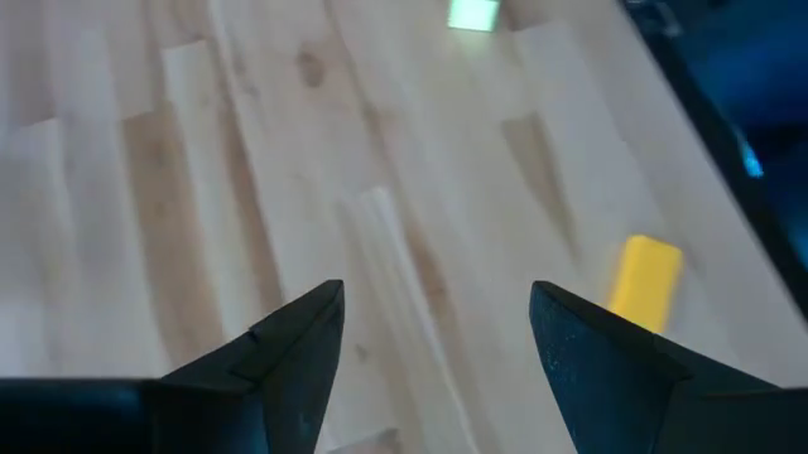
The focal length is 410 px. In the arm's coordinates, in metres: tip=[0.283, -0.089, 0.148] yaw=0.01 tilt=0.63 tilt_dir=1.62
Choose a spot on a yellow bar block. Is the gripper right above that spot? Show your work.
Yellow bar block: pixel (649, 271)
Going straight down, the gripper lands at: (431, 329)
Gap right in the image ≈ 0.138 m
Gap up in the image ≈ 0.035 m
Image right, in the arm's axes = (cos(yaw), sin(yaw)) = (cos(0.01), sin(0.01)) = (1.000, 0.010)
Image up, in the arm's axes = (-sin(yaw), cos(yaw)) = (-0.010, 1.000)
Move = gap right * image right + gap up * image up = 0.138 * (1.000, 0.010) + 0.035 * (-0.010, 1.000) = (0.138, 0.036) m
Target = tip + move = (0.283, -0.089) + (0.138, 0.036) = (0.421, -0.053) m
Length of the move = sqrt(0.138^2 + 0.036^2) = 0.143 m
Lined up (within 0.02 m)? 0.143 >= 0.02, so no
